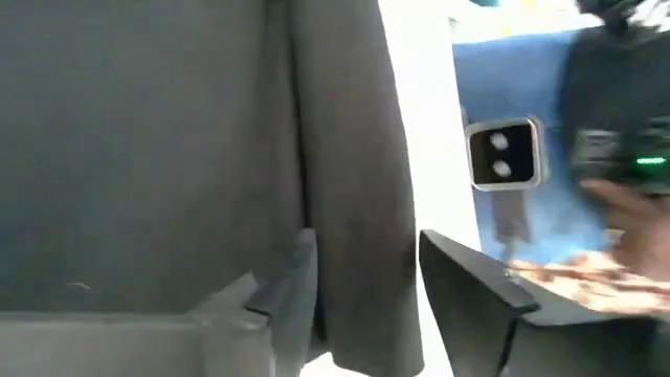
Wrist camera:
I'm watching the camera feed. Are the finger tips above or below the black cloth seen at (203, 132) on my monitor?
Below
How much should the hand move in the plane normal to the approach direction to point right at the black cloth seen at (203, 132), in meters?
Left: 0.056m and up: 0.035m
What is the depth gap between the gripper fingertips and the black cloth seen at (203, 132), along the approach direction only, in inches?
0.7in
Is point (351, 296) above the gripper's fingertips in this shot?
No
